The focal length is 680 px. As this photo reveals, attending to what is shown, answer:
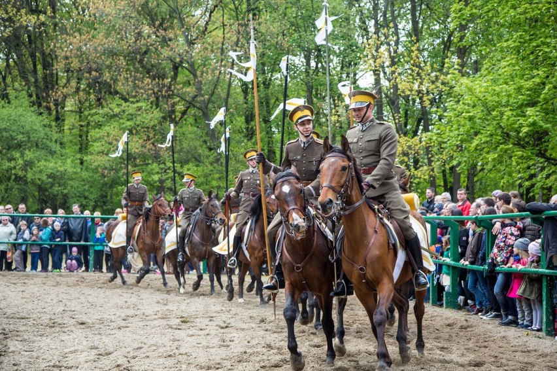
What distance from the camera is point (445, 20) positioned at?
33.0m

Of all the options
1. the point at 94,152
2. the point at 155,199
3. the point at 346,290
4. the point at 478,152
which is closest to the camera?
the point at 346,290

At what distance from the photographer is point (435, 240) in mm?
14547

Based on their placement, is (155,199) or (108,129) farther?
(108,129)

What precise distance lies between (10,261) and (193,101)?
13867 millimetres

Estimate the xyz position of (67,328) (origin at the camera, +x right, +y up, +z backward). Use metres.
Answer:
(-3.35, -2.26, -10.86)

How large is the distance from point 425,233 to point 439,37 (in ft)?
85.7

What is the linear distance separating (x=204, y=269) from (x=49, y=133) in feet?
41.3

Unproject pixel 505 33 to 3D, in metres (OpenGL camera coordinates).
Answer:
(7.72, 5.15, -23.23)

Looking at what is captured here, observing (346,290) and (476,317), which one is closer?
(346,290)

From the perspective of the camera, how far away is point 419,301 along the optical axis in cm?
895

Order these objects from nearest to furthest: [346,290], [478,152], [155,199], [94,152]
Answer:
[346,290], [155,199], [478,152], [94,152]

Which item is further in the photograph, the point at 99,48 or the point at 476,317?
the point at 99,48

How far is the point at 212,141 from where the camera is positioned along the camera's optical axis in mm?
32031

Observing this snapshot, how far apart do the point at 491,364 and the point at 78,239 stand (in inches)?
685

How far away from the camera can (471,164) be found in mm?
22094

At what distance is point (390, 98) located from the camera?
33.1m

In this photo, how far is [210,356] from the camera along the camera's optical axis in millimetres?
8344

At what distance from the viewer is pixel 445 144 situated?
2320 centimetres

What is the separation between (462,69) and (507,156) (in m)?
8.09

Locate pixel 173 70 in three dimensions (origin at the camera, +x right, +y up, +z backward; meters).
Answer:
(-5.34, 5.82, -34.78)

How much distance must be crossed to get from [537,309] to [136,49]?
81.7 feet

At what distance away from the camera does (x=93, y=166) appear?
3048 centimetres
